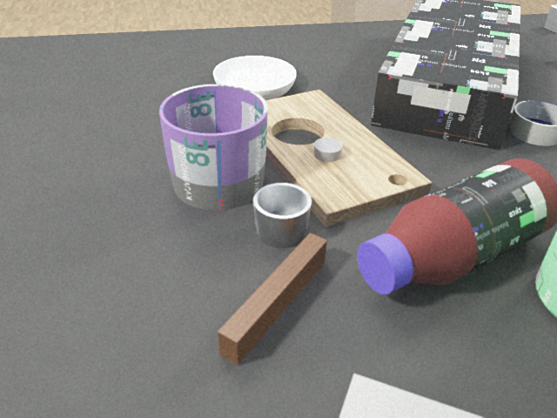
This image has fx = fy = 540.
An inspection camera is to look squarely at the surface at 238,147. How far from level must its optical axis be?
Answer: About 1°
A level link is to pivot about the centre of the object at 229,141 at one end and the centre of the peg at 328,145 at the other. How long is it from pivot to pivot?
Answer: About 84mm
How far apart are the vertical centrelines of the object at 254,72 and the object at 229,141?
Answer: About 161mm
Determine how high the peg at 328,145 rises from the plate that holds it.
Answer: About 8mm
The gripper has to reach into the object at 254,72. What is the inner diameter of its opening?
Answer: About 76mm
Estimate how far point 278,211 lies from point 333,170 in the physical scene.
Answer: About 59mm
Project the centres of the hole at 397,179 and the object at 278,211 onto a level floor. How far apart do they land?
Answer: About 95mm
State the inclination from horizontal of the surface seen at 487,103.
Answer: About 90°
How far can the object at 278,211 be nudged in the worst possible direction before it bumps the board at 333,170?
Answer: About 12mm
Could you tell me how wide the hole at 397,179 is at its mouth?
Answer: About 14mm
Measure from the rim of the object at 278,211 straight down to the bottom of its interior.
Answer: About 20mm
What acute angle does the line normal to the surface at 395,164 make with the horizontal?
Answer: About 90°
